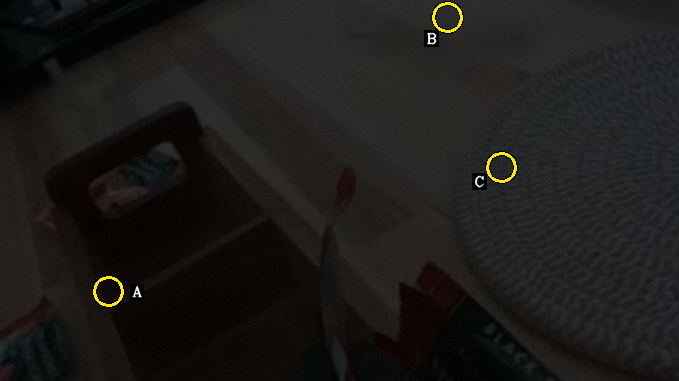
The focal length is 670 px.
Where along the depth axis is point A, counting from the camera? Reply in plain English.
I'd say 22.8 cm.
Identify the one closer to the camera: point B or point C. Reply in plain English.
It's point C.
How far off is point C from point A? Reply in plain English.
Straight line: 16.5 cm.
